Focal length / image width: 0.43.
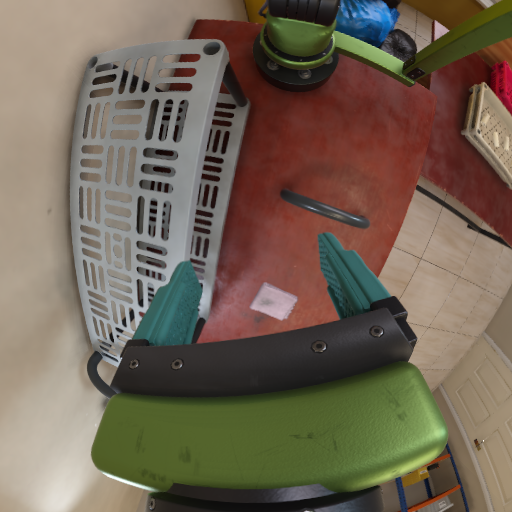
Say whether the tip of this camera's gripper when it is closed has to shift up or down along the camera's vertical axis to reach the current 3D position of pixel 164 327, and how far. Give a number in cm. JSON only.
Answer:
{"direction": "down", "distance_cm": 2.7}

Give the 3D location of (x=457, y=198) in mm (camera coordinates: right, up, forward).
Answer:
(582, 166, 440)

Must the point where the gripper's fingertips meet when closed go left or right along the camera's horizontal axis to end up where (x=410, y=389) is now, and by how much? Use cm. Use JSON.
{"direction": "right", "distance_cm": 3.6}

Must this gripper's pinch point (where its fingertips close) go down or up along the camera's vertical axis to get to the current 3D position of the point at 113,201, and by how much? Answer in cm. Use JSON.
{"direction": "up", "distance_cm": 7.5}

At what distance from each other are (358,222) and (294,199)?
0.126m

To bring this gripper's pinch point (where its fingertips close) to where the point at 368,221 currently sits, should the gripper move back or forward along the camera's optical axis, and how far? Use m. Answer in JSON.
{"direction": "forward", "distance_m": 0.238}

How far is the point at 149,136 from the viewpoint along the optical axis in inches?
15.47

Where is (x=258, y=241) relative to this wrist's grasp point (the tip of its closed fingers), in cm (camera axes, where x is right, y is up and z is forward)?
(0.5, 3.8, 34.2)

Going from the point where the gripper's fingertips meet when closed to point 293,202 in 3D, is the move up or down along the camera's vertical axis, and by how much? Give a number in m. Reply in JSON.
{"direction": "up", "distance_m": 0.101}

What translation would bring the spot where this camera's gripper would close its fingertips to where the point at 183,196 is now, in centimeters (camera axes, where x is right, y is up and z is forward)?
(-7.9, 7.0, 7.3)

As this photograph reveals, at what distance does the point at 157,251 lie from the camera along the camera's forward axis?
1.734ft

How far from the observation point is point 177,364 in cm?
6.0

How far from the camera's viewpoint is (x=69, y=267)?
284 mm

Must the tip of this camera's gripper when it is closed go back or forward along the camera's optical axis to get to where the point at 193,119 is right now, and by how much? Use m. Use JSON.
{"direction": "forward", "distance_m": 0.038}

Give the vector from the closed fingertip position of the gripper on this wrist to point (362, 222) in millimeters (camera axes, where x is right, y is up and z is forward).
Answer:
(198, 68, 224)

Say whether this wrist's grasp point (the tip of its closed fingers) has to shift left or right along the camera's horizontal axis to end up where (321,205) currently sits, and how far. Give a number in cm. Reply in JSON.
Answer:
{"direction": "right", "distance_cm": 11.3}

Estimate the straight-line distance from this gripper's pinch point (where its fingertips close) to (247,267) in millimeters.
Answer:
369

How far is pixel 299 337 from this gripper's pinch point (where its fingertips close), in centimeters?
9.4
